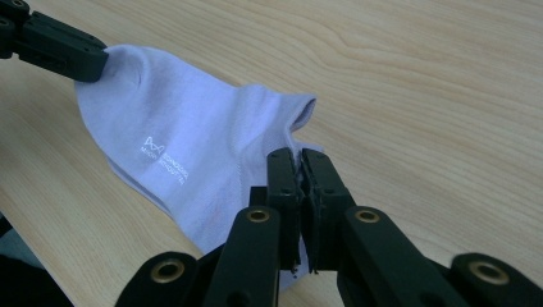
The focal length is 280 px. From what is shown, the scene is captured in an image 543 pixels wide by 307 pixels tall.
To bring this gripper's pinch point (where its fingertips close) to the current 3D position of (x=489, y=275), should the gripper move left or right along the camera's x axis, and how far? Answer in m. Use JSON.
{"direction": "right", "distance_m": 0.034}

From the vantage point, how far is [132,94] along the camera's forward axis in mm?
175

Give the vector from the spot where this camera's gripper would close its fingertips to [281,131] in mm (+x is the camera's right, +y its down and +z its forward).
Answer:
(-5, -16, 8)

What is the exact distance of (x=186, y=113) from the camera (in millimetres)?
172

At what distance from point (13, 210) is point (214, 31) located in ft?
0.67

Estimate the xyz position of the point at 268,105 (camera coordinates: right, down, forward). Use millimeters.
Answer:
(-1, -23, 135)

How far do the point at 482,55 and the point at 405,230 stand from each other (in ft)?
0.47

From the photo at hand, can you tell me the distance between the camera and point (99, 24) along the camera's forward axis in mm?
277

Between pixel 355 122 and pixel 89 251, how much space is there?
18.8cm

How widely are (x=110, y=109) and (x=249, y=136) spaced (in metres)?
0.10

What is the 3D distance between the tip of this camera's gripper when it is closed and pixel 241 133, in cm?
3.8

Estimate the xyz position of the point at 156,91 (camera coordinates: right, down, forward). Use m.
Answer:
(-0.071, -0.039, 0.173)

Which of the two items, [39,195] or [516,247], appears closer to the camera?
[516,247]

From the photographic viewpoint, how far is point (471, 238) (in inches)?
5.69

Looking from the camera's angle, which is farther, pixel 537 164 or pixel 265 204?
pixel 537 164

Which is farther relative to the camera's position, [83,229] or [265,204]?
[83,229]

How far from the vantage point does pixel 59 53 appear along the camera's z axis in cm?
15.9

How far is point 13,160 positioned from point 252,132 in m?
0.21

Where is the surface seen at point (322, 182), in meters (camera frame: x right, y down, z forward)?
(0.015, 0.009, 0.081)

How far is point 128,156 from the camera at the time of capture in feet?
0.56

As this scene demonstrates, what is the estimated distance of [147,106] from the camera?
172 millimetres

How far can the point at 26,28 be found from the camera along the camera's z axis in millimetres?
148

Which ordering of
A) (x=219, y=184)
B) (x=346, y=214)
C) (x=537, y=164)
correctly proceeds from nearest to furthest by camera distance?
(x=346, y=214) → (x=219, y=184) → (x=537, y=164)

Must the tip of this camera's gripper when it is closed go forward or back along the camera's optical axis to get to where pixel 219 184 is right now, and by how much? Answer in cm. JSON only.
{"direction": "forward", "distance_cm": 2.2}

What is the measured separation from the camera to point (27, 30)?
0.485ft

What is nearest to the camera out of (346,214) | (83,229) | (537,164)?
(346,214)

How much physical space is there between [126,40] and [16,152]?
0.430 feet
